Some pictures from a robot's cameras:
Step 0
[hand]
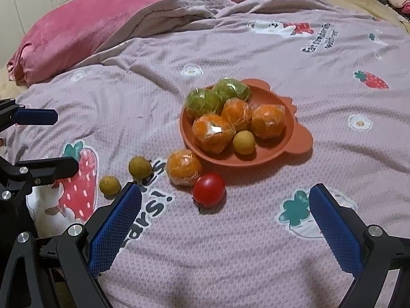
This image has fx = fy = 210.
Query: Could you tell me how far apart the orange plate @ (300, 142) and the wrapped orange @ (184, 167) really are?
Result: Approx. 12.0 centimeters.
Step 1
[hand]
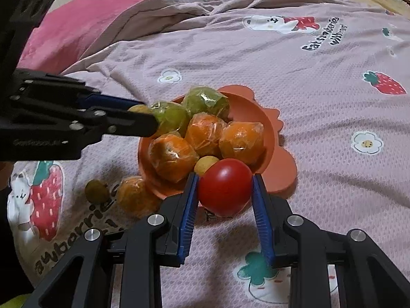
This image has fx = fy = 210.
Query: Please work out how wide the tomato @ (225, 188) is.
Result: Approx. 2.9 centimeters.
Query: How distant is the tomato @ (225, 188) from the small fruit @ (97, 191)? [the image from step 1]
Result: Approx. 14.8 centimeters.
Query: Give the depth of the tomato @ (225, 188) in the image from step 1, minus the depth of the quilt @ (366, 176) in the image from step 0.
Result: -8.7 centimeters.
